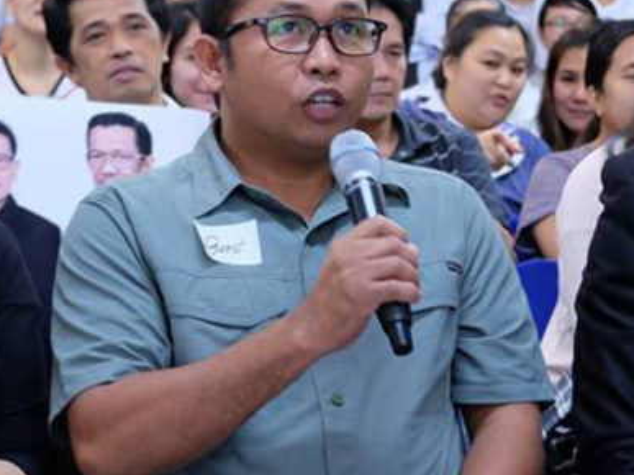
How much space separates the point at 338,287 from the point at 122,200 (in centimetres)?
43

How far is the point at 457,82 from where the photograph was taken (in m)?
5.04

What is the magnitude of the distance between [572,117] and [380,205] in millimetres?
3157

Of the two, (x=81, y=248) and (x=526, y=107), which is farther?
(x=526, y=107)

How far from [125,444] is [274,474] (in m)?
0.20

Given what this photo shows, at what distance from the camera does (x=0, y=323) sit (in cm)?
235

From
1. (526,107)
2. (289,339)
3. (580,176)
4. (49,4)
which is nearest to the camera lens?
(289,339)

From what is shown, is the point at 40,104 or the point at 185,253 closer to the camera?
the point at 185,253

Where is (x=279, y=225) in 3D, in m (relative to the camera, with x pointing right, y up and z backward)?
(-0.05, 0.02, -2.40)

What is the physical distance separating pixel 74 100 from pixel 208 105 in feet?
2.27

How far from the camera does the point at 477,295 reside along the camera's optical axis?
246cm

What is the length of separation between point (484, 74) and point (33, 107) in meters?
1.71

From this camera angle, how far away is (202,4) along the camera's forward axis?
2514 millimetres

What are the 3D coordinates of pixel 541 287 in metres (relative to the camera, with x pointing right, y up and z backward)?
(0.40, -0.09, -3.34)

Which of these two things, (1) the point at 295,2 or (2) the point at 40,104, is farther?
(2) the point at 40,104

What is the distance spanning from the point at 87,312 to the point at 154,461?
216 millimetres

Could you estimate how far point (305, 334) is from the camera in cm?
210

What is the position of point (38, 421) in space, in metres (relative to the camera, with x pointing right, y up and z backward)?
(-0.35, -0.23, -2.36)

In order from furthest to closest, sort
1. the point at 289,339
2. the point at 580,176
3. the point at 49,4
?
the point at 49,4
the point at 580,176
the point at 289,339

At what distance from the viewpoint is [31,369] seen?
2353 millimetres

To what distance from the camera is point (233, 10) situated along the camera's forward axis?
8.00 ft

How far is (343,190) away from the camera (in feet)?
7.49

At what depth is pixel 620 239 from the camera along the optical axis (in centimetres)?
232
